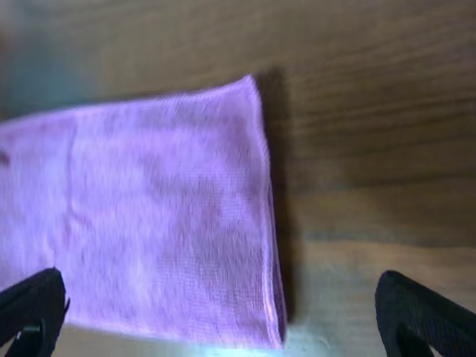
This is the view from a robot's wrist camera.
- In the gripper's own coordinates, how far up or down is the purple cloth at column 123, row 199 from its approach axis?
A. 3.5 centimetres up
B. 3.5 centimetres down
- B
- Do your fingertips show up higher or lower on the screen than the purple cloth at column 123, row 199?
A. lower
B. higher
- A
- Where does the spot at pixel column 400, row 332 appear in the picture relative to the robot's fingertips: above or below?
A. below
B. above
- A
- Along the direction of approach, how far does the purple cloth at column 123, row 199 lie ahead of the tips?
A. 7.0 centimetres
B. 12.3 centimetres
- B
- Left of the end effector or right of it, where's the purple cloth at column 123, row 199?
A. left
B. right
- A
